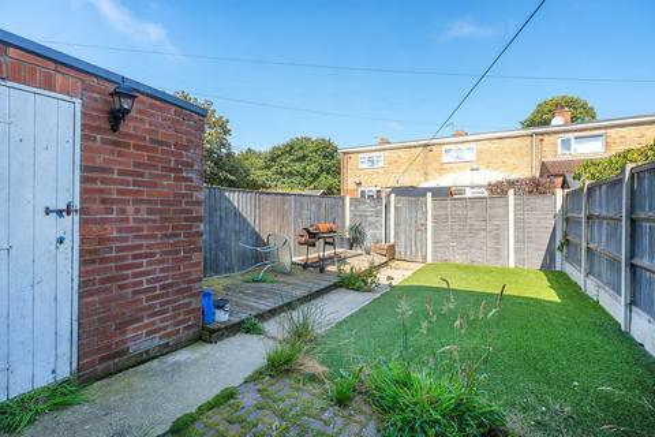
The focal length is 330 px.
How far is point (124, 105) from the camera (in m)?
2.750
